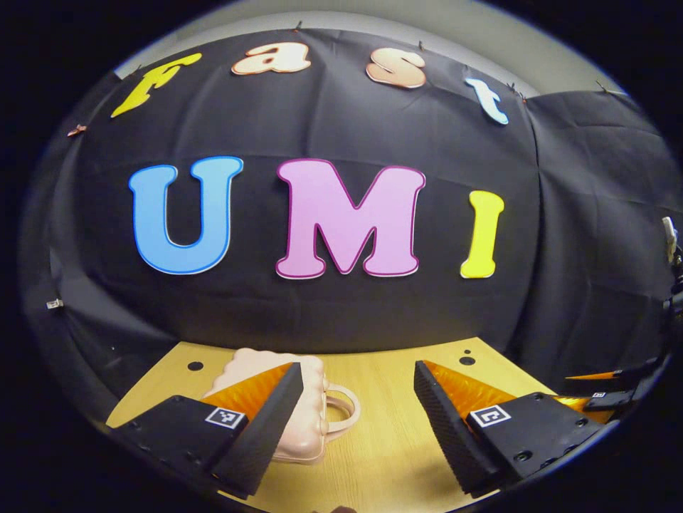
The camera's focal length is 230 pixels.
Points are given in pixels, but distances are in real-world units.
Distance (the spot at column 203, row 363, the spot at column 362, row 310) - 51.8 centimetres
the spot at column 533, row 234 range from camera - 62.8 centimetres
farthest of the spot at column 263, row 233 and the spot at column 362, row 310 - the spot at column 362, row 310
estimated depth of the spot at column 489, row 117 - 51.9 centimetres
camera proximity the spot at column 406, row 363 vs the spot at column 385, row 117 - the spot at column 385, row 117
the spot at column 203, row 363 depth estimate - 52.0 centimetres
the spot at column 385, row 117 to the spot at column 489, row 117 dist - 42.6 centimetres
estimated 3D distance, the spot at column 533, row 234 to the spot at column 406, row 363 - 70.1 centimetres
